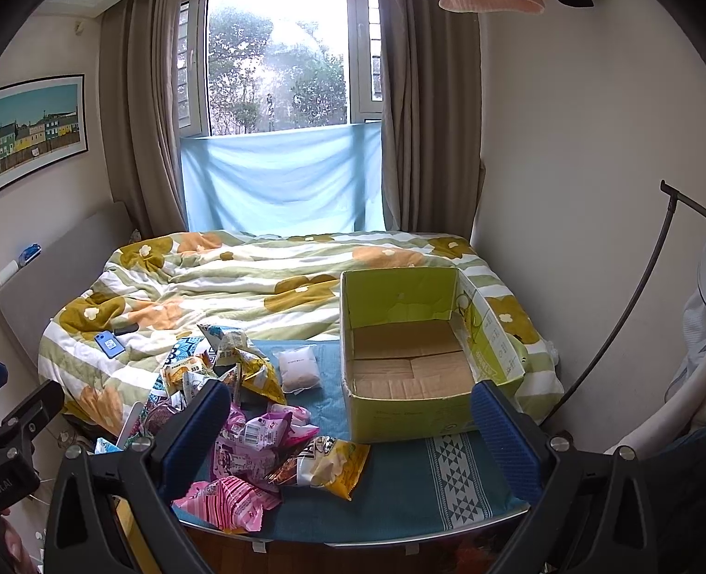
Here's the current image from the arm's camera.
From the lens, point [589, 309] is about 66.0 cm away.
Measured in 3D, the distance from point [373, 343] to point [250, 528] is 40.6 cm.
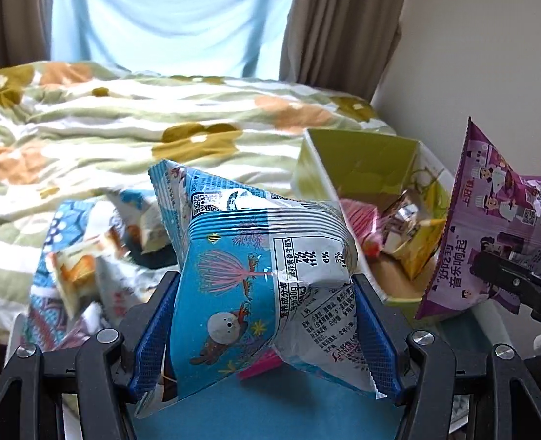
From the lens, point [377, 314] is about 8.7 cm away.
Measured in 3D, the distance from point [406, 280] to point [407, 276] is 0.7 cm.
